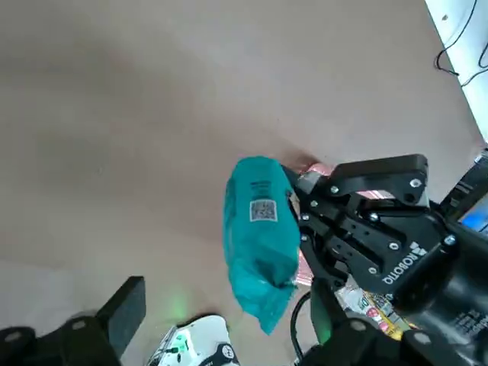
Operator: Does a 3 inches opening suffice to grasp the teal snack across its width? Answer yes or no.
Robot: Yes.
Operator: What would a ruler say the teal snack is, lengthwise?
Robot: 4.1 inches.
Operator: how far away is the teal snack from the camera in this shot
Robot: 6.2 inches.
